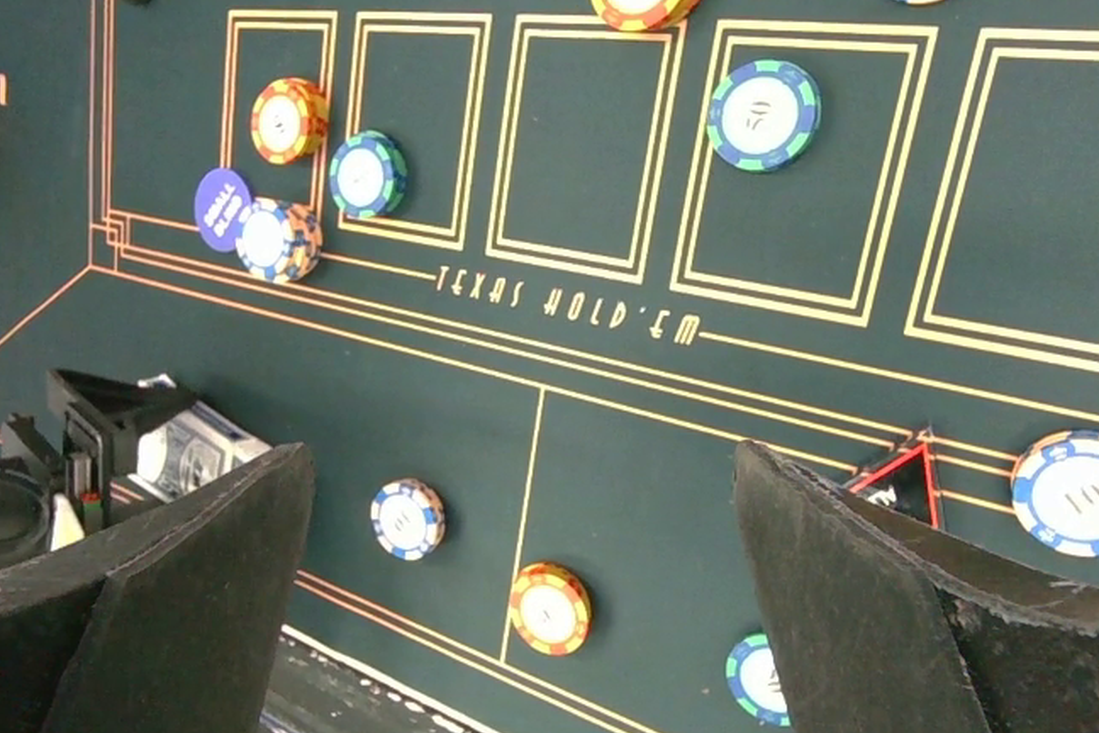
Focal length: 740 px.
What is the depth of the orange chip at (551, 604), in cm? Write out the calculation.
Physical size ~ 4.4 cm
Opposite edges: (551, 562), (551, 655)
Size in the image = 655 - 562 = 93 px
Depth = focal length * physical size / size in the image = 740 * 4.4 / 93 = 35.0 cm
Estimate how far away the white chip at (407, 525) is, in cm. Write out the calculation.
Physical size ~ 4.3 cm
Opposite edges: (407, 479), (407, 560)
Size in the image = 560 - 479 = 81 px
Depth = focal length * physical size / size in the image = 740 * 4.3 / 81 = 39.3 cm
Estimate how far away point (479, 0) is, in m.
0.335
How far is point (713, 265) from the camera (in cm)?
30.3
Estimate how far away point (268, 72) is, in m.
0.399
